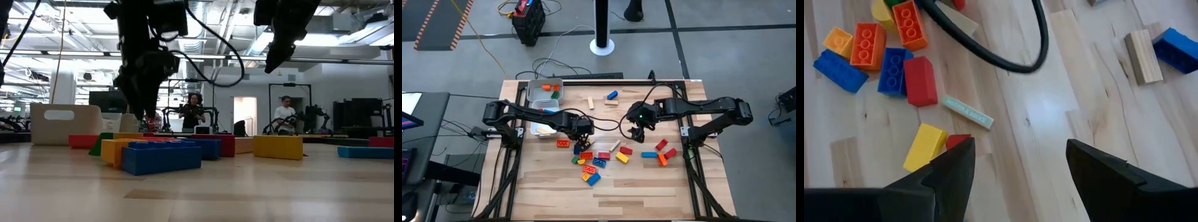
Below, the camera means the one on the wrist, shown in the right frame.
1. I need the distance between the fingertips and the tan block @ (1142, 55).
259 mm
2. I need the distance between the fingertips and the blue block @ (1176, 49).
277 mm
